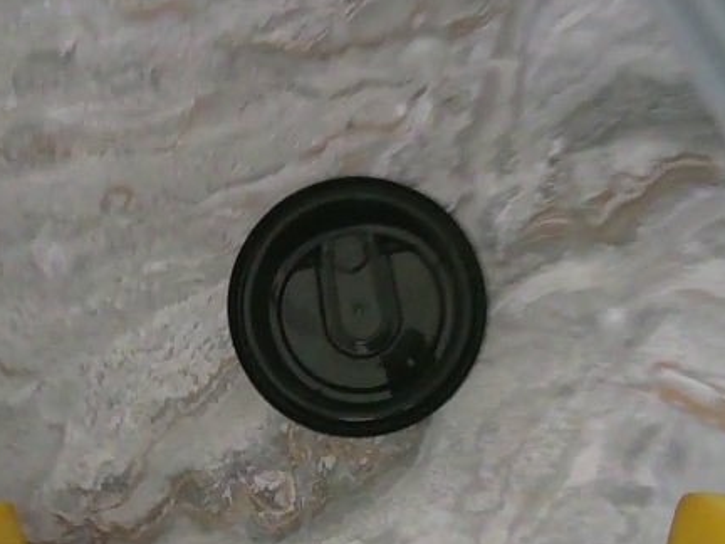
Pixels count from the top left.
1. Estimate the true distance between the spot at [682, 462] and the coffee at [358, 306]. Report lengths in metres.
The distance is about 0.124 m.
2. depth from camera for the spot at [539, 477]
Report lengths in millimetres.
Roughly 228 mm from the viewpoint.
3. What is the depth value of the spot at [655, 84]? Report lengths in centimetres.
The spot at [655, 84] sits about 26.2 cm away.
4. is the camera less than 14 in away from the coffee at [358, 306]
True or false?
True
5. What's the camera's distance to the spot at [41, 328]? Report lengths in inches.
10.3 in or so.
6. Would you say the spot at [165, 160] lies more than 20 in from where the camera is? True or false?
False
